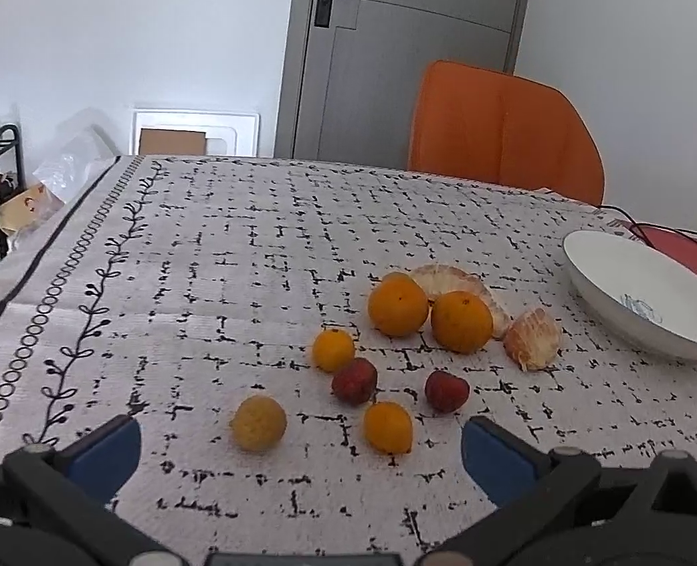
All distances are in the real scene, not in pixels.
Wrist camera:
line length point (x=80, y=14) to point (x=218, y=77) = 58 cm
line length point (x=632, y=377) to point (x=493, y=123) = 72 cm
line length point (x=510, y=75) to point (x=261, y=99) = 102 cm
depth at point (x=632, y=377) = 33 cm
